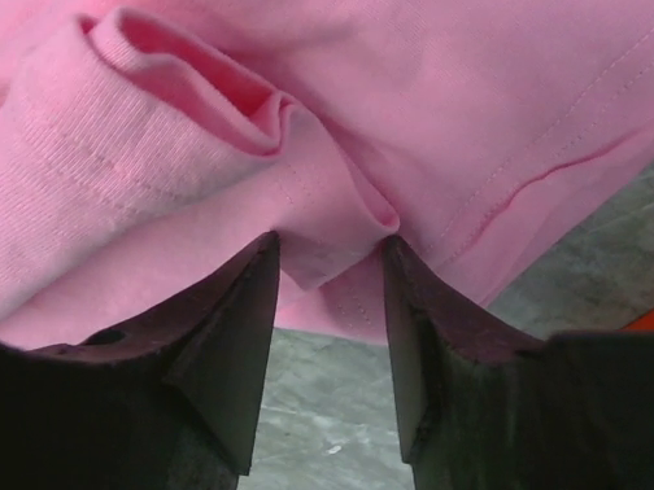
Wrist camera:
The pink sleeve seen at (312, 223), left or right of the fingertips, and how much in inches? -> Left by 0.2 inches
So how far away from us is the pink sleeve seen at (312, 223) in this picture in inches? -> 5.9 inches
